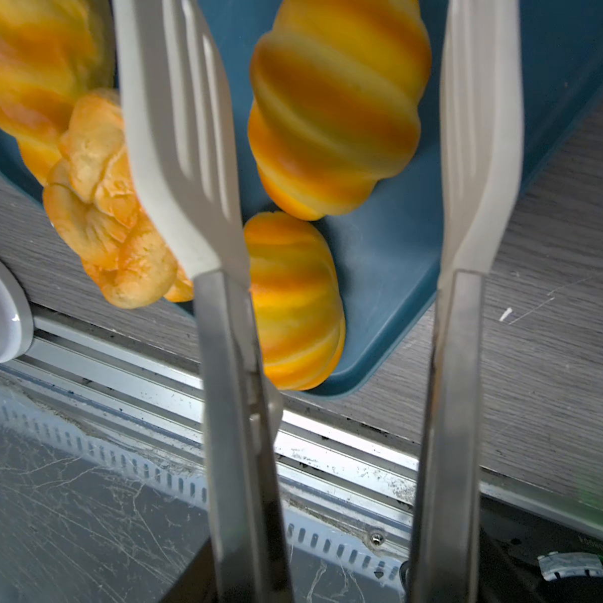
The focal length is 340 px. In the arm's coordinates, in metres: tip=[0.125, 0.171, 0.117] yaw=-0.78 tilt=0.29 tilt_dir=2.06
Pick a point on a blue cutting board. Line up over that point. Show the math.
Blue cutting board: at (581, 36)
Where the gripper would land: (394, 338)
Offset right in the image ≈ 0.064 m
Offset up in the image ≈ 0.123 m
Image right, in the arm's axes = (cos(yaw), sin(yaw)) = (cos(-0.78), sin(-0.78)) = (0.711, -0.703)
Image up, in the arm's axes = (-sin(yaw), cos(yaw)) = (0.703, 0.711)
Move = offset right · image right + offset up · image up = 0.064 · (0.711, -0.703) + 0.123 · (0.703, 0.711) = (0.132, 0.042) m
Target = tip + move = (0.125, 0.171) + (0.132, 0.042) = (0.257, 0.213) m
Length of the move = √(0.132² + 0.042²) = 0.139 m
Already lined up (within 0.02 m)? 0.139 ≥ 0.02, so no
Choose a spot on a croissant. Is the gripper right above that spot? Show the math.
Croissant: at (31, 48)
Where the gripper would land: (394, 338)
Offset right in the image ≈ -0.150 m
Offset up in the image ≈ 0.123 m
Image right, in the arm's axes = (cos(yaw), sin(yaw)) = (cos(-0.78), sin(-0.78)) = (0.711, -0.703)
Image up, in the arm's axes = (-sin(yaw), cos(yaw)) = (0.703, 0.711)
Move = offset right · image right + offset up · image up = -0.150 · (0.711, -0.703) + 0.123 · (0.703, 0.711) = (-0.020, 0.193) m
Target = tip + move = (0.125, 0.171) + (-0.020, 0.193) = (0.105, 0.364) m
Length of the move = √((-0.020)² + 0.193²) = 0.194 m
Lined up (within 0.02 m)? 0.194 ≥ 0.02, so no
